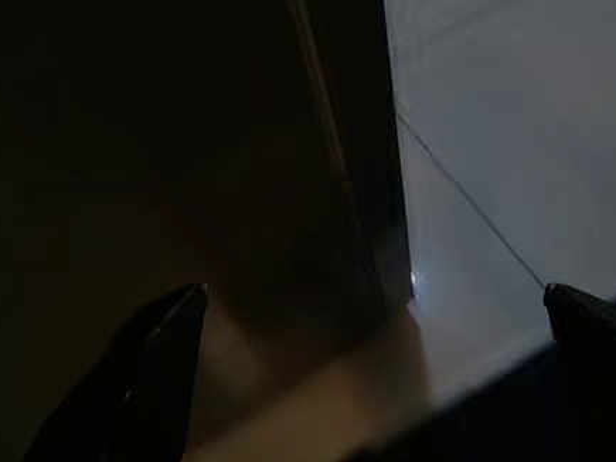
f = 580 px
[request] Find out if pixel (x=497, y=260) is farther than 100 centimeters from the camera
[reply] no
[request] When you look at this picture and think about how far things are from the camera, which would you say is nearer, pixel (x=337, y=33) or pixel (x=363, y=353)?
[reply] pixel (x=337, y=33)
[request] How far does pixel (x=493, y=337) lie from the point of view of this shot?
[reply] about 72.5 centimeters
[request] Estimate depth: pixel (x=555, y=268).
[reply] about 75.6 centimeters
